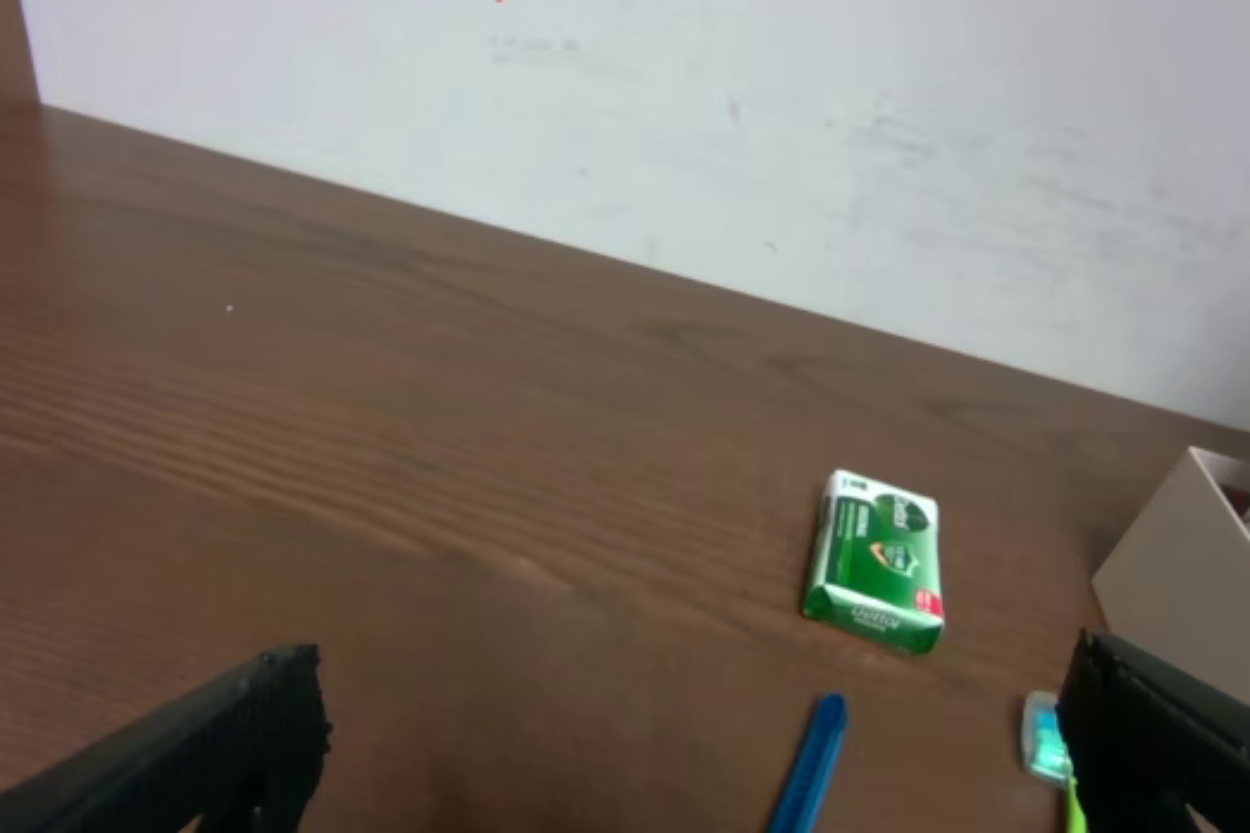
> The soap bar at pixel (871, 585): how wide?
A) 55 mm
B) 110 mm
C) 221 mm
A
> Next, the distance between the box at pixel (1193, 602) and the soap bar at pixel (871, 585).
A) 442 mm
B) 245 mm
C) 76 mm
D) 136 mm
D
